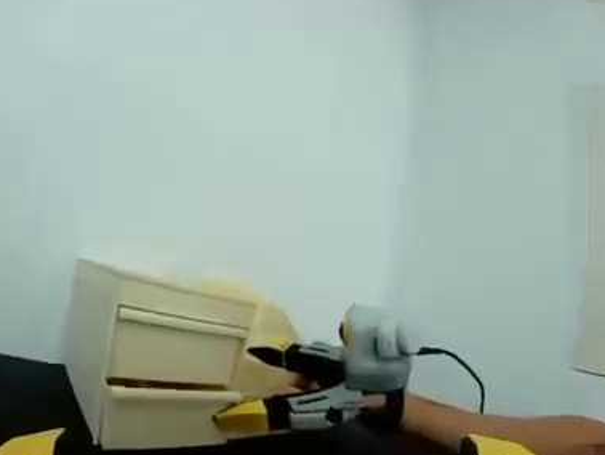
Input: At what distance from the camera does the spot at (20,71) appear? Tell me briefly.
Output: 295 millimetres, roughly.
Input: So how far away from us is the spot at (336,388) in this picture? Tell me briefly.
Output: It's roughly 290 millimetres from the lens.
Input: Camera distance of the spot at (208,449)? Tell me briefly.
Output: 257 millimetres from the camera.
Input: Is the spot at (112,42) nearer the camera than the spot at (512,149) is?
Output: yes
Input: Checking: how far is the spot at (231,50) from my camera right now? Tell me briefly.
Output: 541 millimetres from the camera.
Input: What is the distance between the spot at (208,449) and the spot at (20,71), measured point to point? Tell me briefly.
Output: About 513 millimetres.
